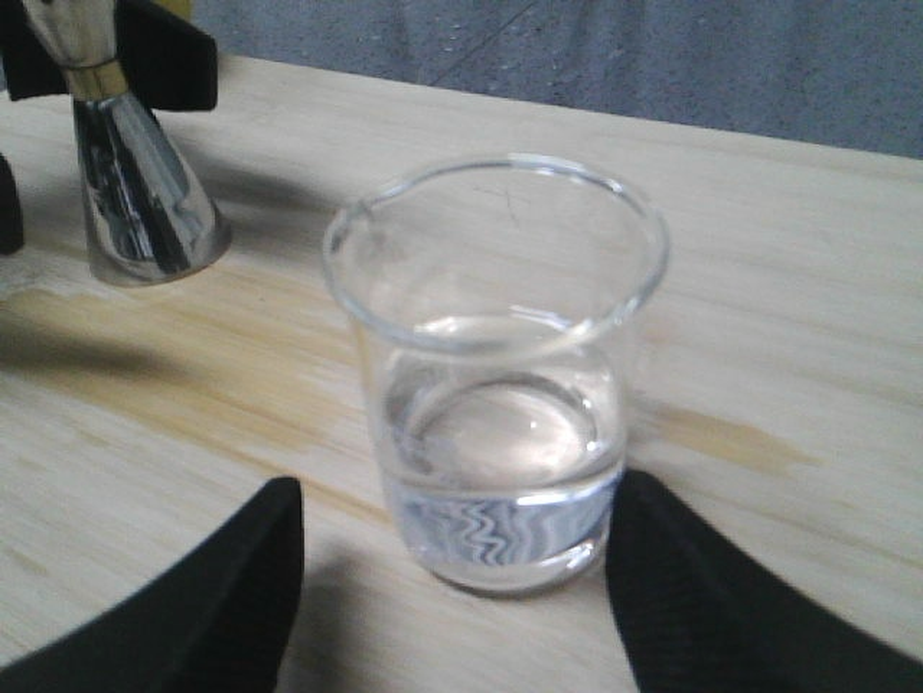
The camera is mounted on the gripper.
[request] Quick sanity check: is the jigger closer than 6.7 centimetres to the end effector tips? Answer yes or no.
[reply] no
